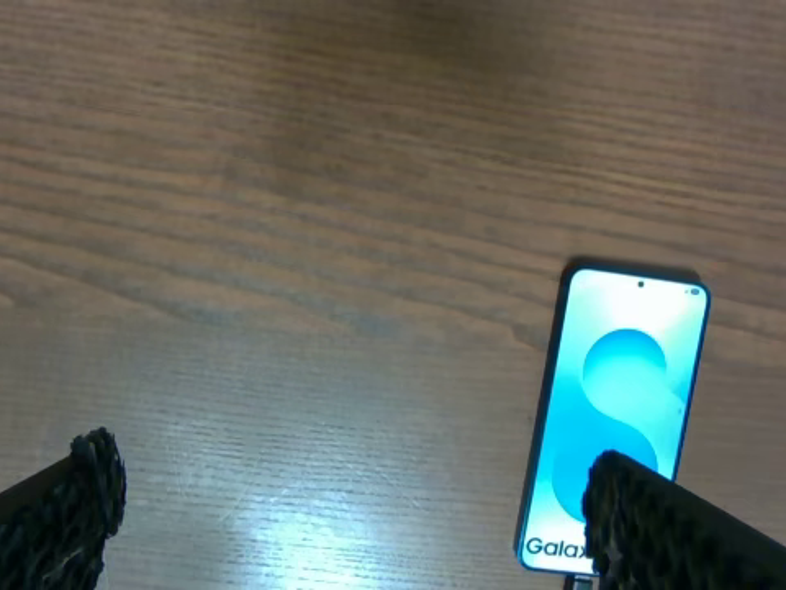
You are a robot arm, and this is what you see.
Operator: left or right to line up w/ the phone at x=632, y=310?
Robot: My answer: right.
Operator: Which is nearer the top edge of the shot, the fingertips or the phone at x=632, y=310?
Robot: The phone at x=632, y=310 is closer to the top edge than the fingertips.
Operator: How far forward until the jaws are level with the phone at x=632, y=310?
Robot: 16.0 cm from the fingertips.
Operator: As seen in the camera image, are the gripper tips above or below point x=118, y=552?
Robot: In the camera image, the gripper tips are above point x=118, y=552.
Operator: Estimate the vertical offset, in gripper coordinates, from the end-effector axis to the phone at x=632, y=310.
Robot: Move 4.9 cm down.
